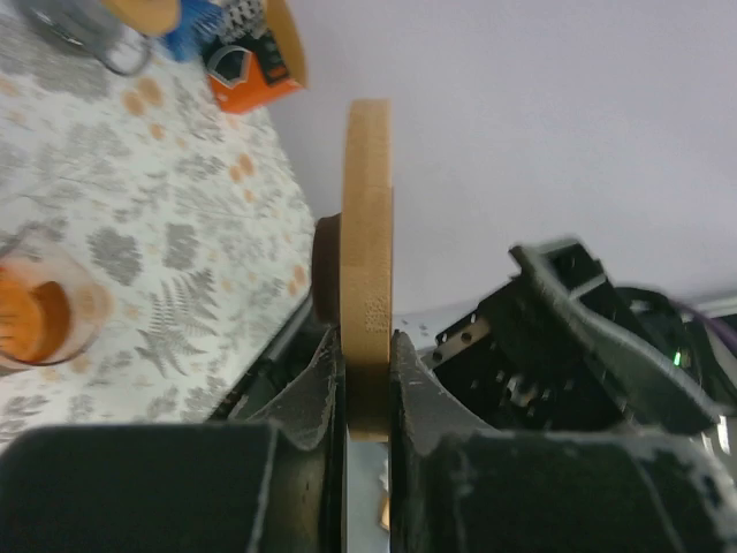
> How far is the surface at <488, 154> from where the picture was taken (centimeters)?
About 82.1 cm.
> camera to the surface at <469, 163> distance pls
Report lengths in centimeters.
Estimated at 83.5 cm.
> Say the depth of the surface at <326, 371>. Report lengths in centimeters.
It's 10.2 cm away.
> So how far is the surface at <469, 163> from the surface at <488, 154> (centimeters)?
Straight line: 3.8 cm.
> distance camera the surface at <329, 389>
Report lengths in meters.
0.091 m.
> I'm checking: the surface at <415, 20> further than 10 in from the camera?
yep
